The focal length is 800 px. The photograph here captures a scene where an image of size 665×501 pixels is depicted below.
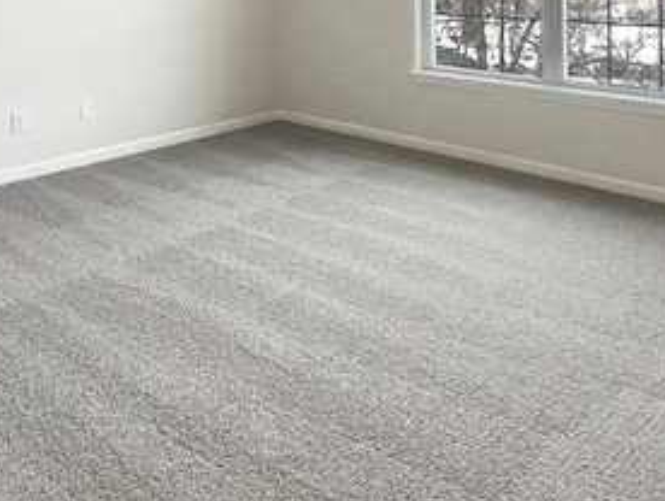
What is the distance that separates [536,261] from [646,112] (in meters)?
1.42

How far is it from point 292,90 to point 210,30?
886mm

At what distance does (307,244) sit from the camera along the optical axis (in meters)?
3.95

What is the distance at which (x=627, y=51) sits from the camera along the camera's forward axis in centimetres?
464

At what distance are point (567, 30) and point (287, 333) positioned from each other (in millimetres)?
3003

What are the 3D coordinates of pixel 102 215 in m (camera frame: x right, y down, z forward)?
(-1.27, -0.21, 4.45)

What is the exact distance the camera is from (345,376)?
108 inches

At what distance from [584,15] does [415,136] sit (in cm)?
152

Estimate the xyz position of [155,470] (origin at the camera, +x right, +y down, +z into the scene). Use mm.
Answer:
(-480, 589, 2269)

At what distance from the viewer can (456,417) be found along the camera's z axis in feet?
8.16

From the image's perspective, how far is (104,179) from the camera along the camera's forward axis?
5145 millimetres

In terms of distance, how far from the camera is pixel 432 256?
378 cm

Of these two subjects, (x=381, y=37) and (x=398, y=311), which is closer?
(x=398, y=311)

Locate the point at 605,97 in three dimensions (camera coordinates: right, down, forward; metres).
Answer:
(1.62, -0.92, 4.64)

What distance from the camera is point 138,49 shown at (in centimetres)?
570

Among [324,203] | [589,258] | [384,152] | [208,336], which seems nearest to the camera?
[208,336]

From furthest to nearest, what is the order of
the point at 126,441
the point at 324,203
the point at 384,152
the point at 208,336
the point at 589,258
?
the point at 384,152, the point at 324,203, the point at 589,258, the point at 208,336, the point at 126,441

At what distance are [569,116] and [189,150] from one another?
2706 mm

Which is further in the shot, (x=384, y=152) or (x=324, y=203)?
(x=384, y=152)

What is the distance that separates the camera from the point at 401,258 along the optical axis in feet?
12.3

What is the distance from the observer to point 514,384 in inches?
105

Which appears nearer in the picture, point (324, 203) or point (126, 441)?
point (126, 441)

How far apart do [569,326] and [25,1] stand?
12.9ft
